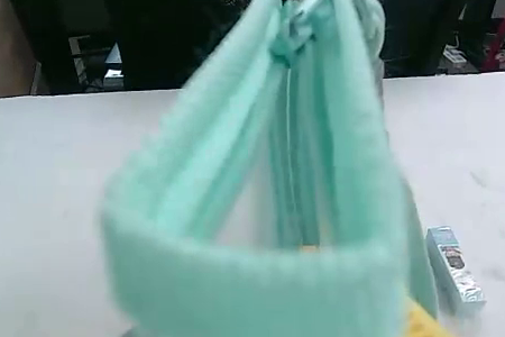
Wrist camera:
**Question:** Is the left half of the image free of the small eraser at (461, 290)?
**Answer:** yes

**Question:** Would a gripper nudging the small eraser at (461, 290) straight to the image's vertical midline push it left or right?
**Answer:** left

